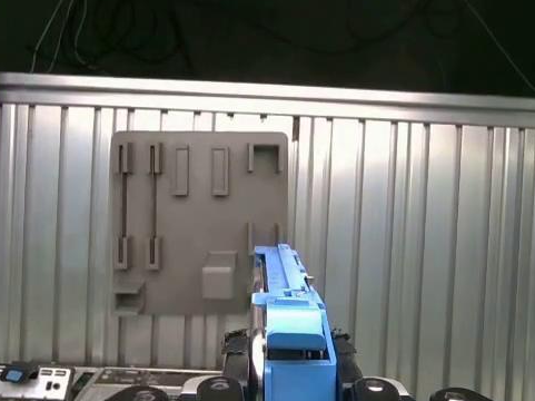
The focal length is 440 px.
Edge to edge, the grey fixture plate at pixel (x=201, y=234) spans 20.4 centimeters.
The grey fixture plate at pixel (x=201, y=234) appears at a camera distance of 52.1 centimeters.
